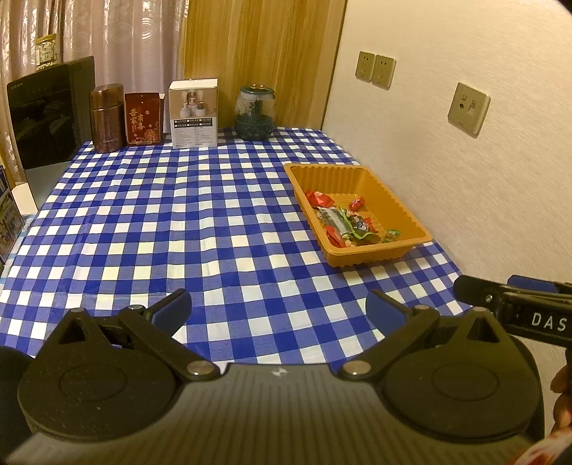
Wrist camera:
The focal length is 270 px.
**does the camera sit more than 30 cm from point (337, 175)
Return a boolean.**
true

